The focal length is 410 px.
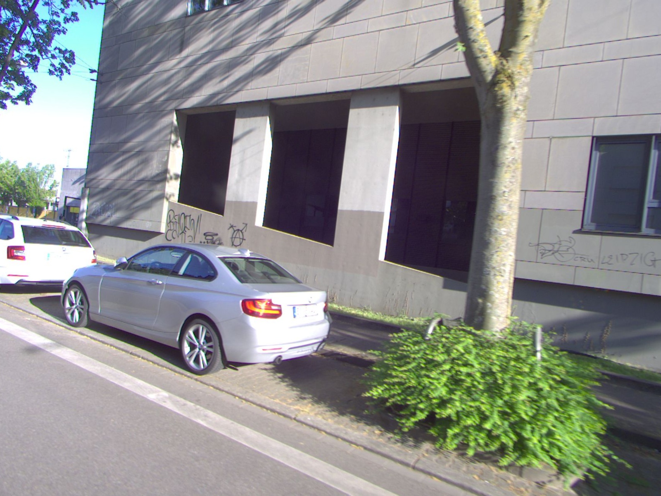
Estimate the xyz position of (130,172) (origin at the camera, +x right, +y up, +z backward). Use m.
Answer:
(-7.04, 2.54, -14.40)

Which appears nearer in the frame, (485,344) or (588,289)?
(485,344)

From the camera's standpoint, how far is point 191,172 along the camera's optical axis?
19531mm

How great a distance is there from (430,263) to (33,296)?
12382 mm

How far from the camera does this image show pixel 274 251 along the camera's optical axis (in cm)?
1109

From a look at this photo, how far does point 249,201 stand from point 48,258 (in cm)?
523

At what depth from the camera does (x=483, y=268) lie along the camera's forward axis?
413cm

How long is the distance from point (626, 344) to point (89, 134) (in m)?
17.9

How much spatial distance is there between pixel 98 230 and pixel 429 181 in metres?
12.9

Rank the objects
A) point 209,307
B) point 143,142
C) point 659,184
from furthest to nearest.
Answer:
point 143,142 → point 659,184 → point 209,307

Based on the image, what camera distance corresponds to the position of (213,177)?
2068 centimetres

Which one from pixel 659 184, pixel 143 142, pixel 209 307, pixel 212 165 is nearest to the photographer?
pixel 209 307

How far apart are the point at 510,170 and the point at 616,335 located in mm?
4923

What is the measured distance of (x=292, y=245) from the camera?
35.4ft

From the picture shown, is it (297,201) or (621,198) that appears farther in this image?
(297,201)

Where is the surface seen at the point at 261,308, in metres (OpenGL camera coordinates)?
(-0.75, -0.64, -4.41)

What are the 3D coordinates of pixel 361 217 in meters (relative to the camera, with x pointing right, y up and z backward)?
(0.75, 0.69, -9.81)

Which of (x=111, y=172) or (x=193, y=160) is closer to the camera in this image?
(x=111, y=172)

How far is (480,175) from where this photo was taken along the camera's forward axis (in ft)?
13.9

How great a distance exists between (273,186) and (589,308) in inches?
594

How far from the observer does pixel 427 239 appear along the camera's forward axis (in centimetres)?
1573

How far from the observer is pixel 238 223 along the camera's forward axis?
11.8 m

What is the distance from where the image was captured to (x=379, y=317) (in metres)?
8.92
